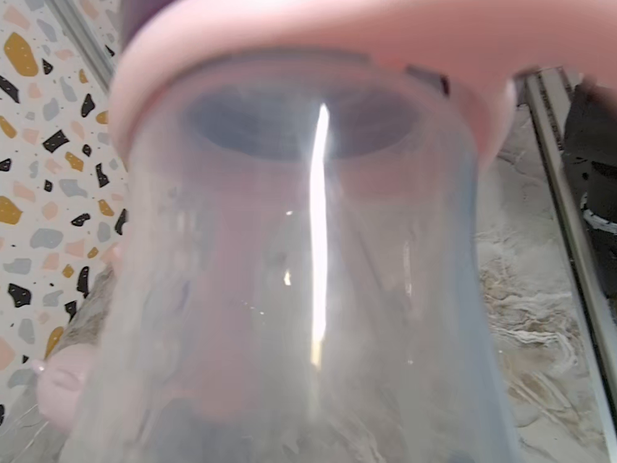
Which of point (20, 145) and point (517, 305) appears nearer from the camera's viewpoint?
point (517, 305)

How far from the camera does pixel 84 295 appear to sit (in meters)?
0.72

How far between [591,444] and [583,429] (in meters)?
0.01

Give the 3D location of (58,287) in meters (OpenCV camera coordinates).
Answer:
(-0.429, 0.091, 0.674)

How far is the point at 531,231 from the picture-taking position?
0.49 m

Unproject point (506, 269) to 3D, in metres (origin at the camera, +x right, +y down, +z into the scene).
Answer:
(0.212, 0.039, 0.469)

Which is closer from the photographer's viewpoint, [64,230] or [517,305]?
[517,305]

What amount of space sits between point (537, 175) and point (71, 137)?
2.454ft

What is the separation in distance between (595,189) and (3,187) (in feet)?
2.53

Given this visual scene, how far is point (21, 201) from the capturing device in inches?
24.79

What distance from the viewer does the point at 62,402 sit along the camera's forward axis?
294 millimetres

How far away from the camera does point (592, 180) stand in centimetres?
42.1

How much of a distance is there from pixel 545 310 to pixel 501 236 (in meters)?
0.10

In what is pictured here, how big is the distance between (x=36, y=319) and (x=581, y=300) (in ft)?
2.42

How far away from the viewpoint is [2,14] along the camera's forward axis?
2.062ft

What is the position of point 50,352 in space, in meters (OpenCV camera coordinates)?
(-0.429, 0.189, 0.650)

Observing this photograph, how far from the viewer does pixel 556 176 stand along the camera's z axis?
20.88 inches

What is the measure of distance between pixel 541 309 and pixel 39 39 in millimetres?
831

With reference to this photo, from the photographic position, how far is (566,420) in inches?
13.88

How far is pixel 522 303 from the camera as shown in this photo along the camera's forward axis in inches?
17.12
